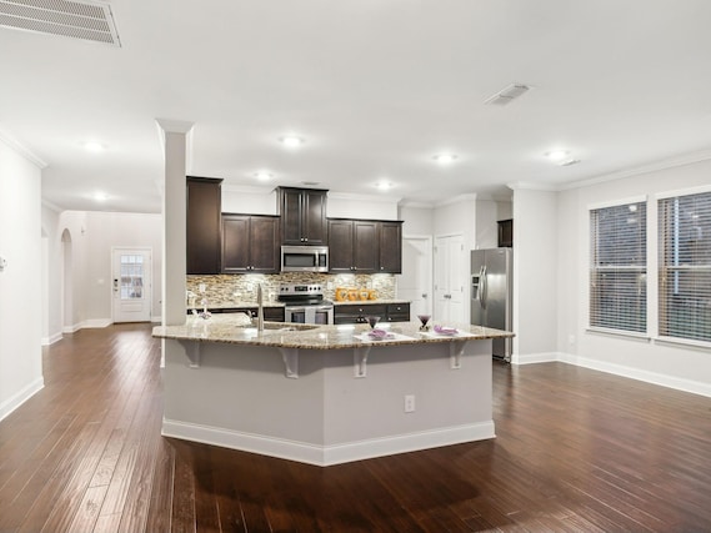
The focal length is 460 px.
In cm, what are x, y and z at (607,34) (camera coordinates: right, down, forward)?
(141, -129, 253)

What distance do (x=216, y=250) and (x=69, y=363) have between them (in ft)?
11.0

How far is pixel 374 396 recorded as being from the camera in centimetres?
345

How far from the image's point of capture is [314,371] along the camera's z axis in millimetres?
3338

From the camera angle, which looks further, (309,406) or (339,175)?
(339,175)

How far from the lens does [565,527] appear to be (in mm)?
2439

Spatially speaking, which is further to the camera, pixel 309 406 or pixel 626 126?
pixel 626 126

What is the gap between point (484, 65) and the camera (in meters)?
2.95

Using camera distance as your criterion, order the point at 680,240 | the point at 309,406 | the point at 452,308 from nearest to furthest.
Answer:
the point at 309,406 < the point at 680,240 < the point at 452,308

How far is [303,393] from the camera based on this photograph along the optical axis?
337cm

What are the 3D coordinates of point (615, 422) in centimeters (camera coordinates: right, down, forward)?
(236, 142, 412)

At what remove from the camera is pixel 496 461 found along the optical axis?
3318mm

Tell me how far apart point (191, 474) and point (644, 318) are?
545cm

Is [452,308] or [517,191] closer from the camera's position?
[517,191]

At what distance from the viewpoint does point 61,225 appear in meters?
10.2

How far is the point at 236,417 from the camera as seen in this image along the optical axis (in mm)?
3594

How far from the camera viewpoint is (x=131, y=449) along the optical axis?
361 cm

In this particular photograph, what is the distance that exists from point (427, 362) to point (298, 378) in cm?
102

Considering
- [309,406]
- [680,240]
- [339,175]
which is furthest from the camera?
[339,175]

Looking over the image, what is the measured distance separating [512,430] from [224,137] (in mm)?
3820

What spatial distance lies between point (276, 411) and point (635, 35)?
332 cm

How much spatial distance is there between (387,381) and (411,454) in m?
0.57

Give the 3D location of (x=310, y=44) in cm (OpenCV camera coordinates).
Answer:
(-26, -129, 270)
